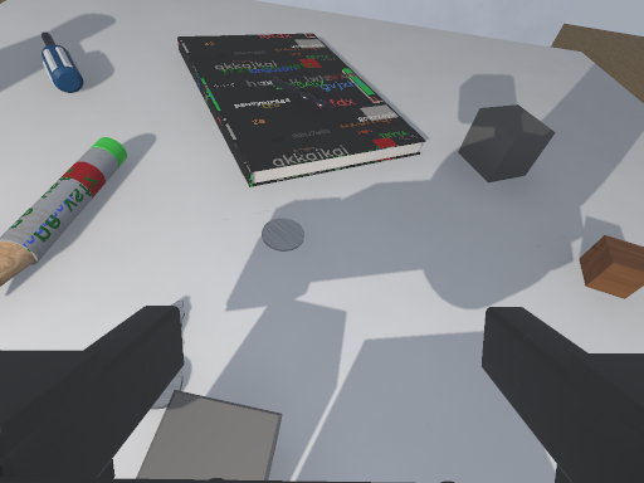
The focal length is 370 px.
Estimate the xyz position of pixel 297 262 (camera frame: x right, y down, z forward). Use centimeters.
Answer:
(-1.4, 1.2, 20.7)

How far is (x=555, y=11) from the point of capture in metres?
0.588

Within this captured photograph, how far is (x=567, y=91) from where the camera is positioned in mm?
435

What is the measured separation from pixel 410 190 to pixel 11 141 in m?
0.269

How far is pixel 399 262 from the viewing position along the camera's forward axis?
0.218m

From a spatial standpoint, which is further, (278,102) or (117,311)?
(278,102)

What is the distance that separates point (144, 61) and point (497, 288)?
1.147 feet

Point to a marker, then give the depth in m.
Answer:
[58, 208], 0.187 m

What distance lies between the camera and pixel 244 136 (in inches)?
10.12

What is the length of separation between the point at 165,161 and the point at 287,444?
0.192 m

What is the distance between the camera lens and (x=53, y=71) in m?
0.268

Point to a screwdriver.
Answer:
(61, 66)

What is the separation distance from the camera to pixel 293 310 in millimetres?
186

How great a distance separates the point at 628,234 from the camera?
0.268 metres

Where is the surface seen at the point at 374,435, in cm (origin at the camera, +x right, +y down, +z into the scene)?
(2.2, 8.1, 15.2)

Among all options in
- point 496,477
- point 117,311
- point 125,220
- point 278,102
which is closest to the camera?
point 496,477

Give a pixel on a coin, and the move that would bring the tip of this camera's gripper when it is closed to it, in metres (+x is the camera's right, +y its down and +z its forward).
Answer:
[283,234], offset (-0.026, -0.038, 0.086)

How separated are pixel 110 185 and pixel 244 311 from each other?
0.123 meters

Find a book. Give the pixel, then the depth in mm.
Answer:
(284,120), 279 mm

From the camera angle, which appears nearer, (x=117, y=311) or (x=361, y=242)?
(x=117, y=311)

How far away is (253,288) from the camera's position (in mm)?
191

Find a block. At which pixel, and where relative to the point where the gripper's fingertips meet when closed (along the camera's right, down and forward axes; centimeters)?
(211, 440), offset (-3.7, 2.6, -2.0)

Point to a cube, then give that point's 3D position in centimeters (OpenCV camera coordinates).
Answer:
(614, 267), at (16.9, 1.5, 21.1)
